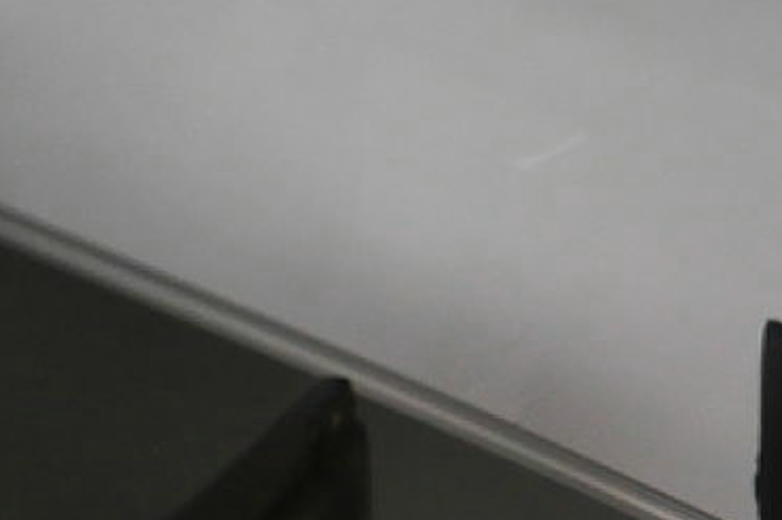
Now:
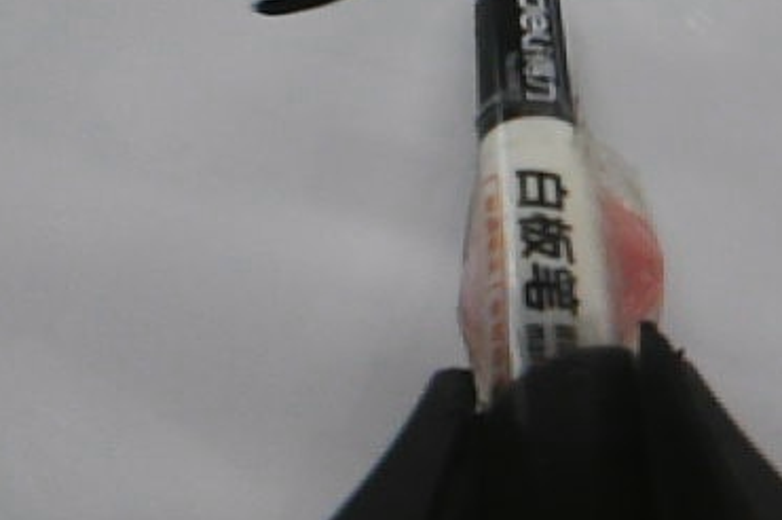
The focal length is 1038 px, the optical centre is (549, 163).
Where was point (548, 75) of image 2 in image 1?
out of view
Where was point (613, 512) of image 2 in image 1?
on the gripper
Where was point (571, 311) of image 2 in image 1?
out of view
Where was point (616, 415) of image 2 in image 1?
on the gripper
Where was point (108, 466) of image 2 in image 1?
out of view
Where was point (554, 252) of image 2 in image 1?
out of view
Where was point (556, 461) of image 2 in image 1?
on the gripper
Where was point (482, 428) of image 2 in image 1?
on the gripper
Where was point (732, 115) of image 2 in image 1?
out of view
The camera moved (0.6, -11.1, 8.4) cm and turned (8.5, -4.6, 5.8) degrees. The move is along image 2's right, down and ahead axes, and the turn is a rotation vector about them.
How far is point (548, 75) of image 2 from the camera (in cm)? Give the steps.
Same point in image 1: out of view, so can't triangulate
Depth ~ 18.8 cm
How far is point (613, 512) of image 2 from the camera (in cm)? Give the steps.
Same point in image 1: it moves with the camera, so can't triangulate
Depth ~ 8.3 cm
